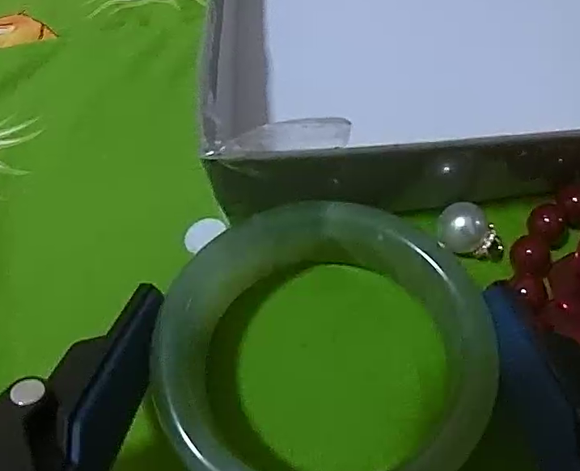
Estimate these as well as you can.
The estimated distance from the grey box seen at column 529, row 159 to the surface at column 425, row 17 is 9cm.
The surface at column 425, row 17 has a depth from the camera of 18cm.
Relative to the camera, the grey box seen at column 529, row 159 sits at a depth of 12cm.
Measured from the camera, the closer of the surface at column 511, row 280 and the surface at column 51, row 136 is the surface at column 511, row 280.
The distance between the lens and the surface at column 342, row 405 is 12cm.
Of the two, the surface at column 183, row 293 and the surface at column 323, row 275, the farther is the surface at column 323, row 275.
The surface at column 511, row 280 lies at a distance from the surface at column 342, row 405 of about 5cm.
